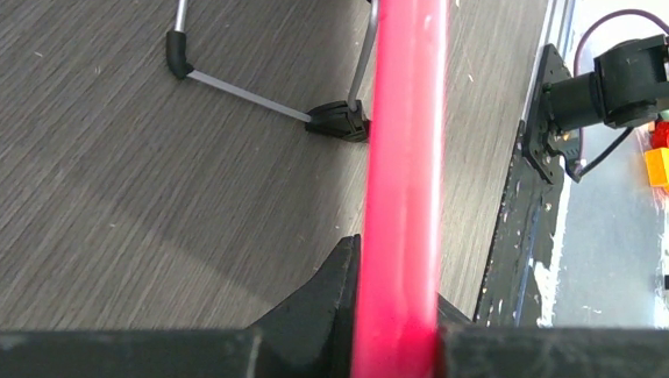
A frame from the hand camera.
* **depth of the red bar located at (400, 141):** 68 mm
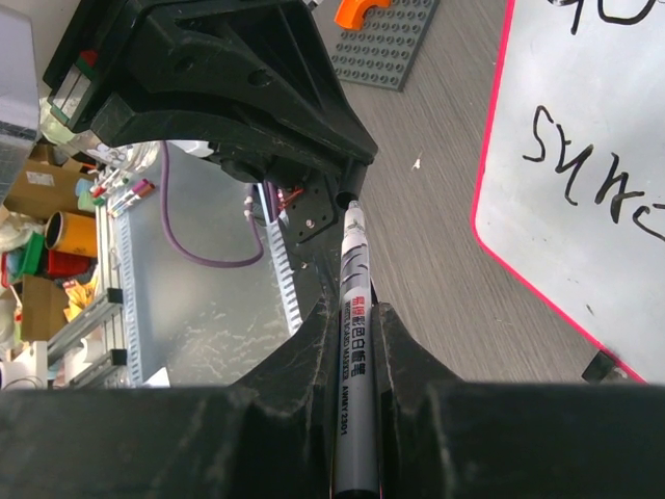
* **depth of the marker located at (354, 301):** 139 mm
